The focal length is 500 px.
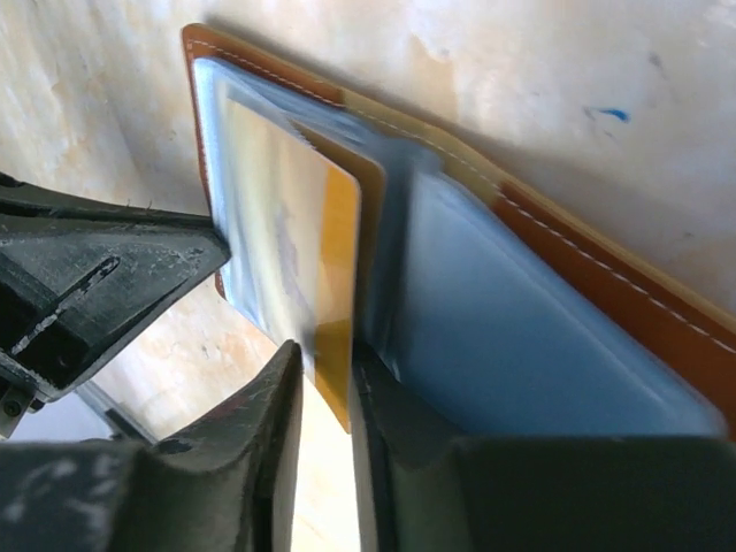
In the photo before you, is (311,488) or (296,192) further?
(311,488)

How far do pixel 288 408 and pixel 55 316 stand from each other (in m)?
0.095

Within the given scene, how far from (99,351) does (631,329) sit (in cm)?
16.5

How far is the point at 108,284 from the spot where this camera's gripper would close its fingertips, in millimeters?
79

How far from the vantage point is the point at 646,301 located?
79 mm

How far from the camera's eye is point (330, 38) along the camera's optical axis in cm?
11.0

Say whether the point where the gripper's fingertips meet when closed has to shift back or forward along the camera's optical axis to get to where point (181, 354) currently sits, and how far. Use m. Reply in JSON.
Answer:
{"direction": "forward", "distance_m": 0.139}

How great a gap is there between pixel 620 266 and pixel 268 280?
0.324 ft

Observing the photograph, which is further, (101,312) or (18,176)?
(18,176)

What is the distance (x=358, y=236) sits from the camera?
109mm

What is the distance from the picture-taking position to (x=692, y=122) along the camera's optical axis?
73 millimetres

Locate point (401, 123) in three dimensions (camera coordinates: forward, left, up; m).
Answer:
(0.104, -0.007, 0.032)

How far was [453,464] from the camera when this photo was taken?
0.039m

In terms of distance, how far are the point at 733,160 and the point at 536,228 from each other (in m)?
0.028

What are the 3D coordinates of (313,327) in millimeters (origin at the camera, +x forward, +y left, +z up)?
(139, 16, -14)

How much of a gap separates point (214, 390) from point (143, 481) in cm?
25.0

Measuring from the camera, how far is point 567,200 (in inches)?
3.57

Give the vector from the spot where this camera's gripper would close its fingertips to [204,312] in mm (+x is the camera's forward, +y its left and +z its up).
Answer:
(85, 67, 4)

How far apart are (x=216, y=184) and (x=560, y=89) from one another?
0.340 ft

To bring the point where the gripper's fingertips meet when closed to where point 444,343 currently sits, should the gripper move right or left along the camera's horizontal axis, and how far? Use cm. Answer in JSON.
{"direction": "right", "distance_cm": 2.8}

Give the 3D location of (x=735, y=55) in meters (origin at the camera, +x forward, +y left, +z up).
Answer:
(0.067, -0.048, 0.029)

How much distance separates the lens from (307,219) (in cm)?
12.0

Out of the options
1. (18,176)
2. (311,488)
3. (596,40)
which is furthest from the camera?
(18,176)

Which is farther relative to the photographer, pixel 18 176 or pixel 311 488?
pixel 18 176

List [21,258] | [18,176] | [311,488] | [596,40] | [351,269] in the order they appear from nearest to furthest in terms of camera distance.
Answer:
[596,40]
[351,269]
[21,258]
[311,488]
[18,176]

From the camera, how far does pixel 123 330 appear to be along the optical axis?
6.68 inches

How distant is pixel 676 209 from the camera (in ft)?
0.262
